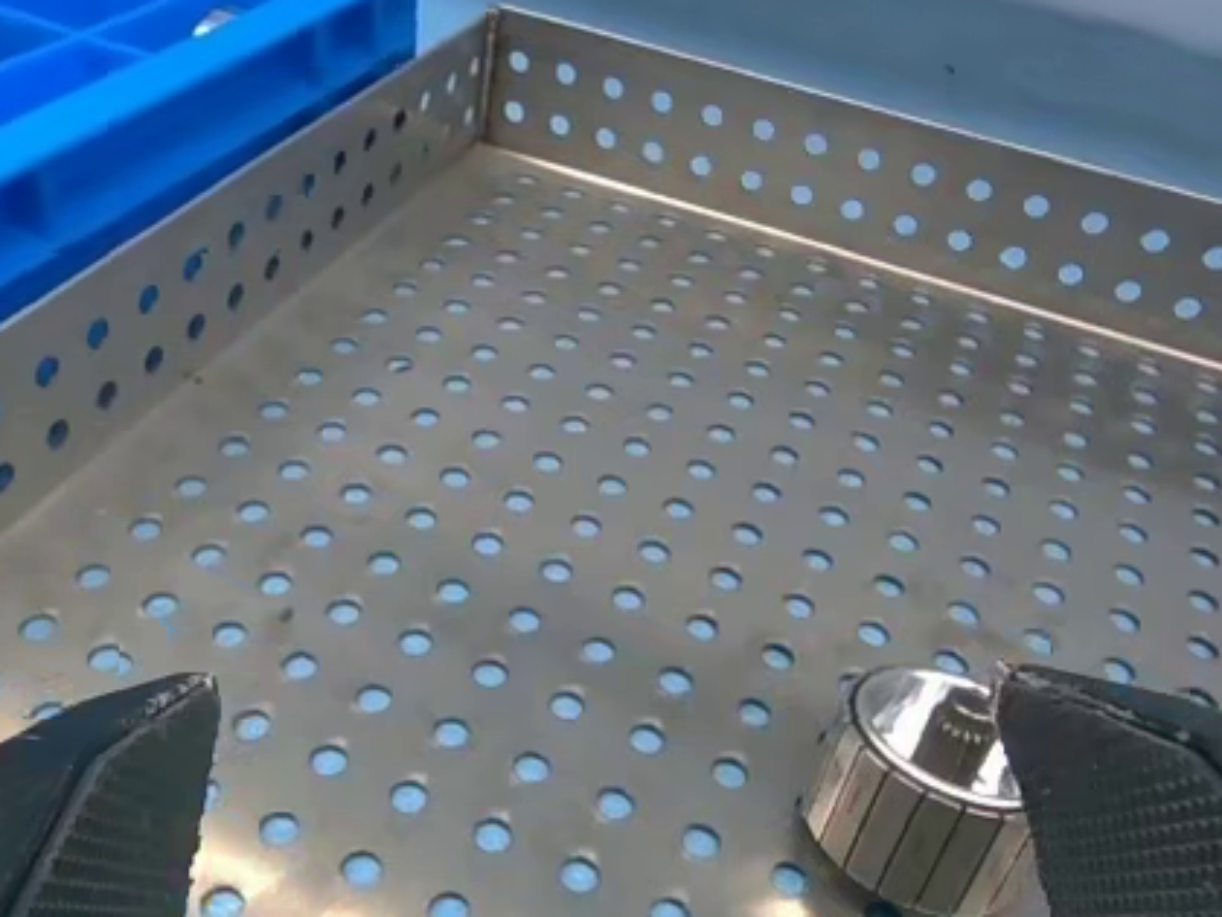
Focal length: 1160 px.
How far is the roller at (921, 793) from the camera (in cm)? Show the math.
Physical size ≈ 3.8 cm
Edges: (886, 900), (961, 677)
Size in pixels = √((961 - 886)² + (900 - 677)²) = 235 px
Depth = focal length × physical size / size in pixels = 1160 × 3.8 / 235 = 18.8 cm
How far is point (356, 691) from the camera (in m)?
0.213
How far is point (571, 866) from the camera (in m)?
0.192
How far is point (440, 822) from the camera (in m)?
0.195
